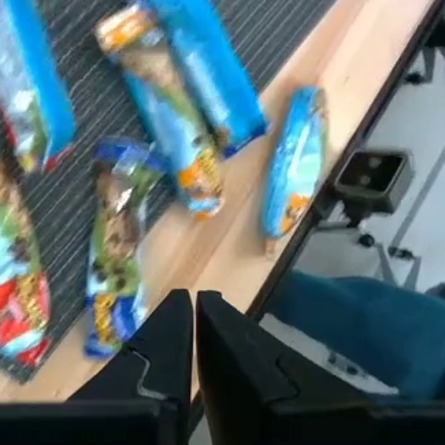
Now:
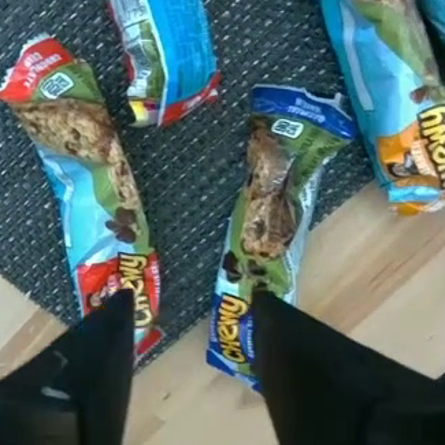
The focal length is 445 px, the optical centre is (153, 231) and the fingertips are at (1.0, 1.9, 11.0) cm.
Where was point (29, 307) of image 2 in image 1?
out of view
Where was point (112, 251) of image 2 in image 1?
[11, 273]
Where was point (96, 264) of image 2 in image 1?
out of view
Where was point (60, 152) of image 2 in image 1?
out of view
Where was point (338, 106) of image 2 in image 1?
[153, 152]
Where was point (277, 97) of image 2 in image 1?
[114, 149]
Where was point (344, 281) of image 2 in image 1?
[171, 270]
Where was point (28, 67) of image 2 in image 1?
out of view
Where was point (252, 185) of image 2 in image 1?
[107, 209]
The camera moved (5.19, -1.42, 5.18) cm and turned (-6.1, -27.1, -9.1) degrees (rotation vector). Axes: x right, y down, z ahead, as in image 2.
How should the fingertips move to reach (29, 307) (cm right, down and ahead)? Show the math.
Same point in image 1: out of view, so can't triangulate
Estimated depth ≈ 19.7 cm
Right of the camera = (x - centre x) · depth / focal length = (29 - 153) · 19.7 / 445 = -5.5 cm
Down from the camera = (y - centre y) · depth / focal length = (307 - 231) · 19.7 / 445 = 3.4 cm
Offset = (right, down, depth) - fingertips = (-5.5, 3.4, 19.7) - (1.0, 1.9, 11.0) = (-6.5, 1.5, 8.7) cm
Would closing now pinch that exact spot? no
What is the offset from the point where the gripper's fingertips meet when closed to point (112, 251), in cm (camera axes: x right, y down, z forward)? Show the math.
Same point in image 1: (11, 273)
Lens distortion: small
Corrected for the turn = (11, 273) rotated by (6.1, 27.1, 9.1) degrees = (225, 219)
Shift in x = 225 - 112 = 113 px
Pixels from centre = 225 - 153 = 72 px
Depth = (focal length · move right - pixels from centre · move ahead) / shift = (445 · 5.19 - 72 · 5.18) / 113 = (2309.55 - 372.96) / 113 = 1936.59 / 113 = 17.1 cm
Right of the camera = (x - centre x) · depth / focal length = (112 - 153) · 17.1 / 445 = -1.6 cm
Down from the camera = (y - centre y) · depth / focal length = (251 - 231) · 17.1 / 445 = 0.8 cm
Offset = (right, down, depth) - fingertips = (-1.6, 0.8, 17.1) - (1.0, 1.9, 11.0) = (-2.6, -1.1, 6.1) cm
Would closing now pinch that exact spot? no
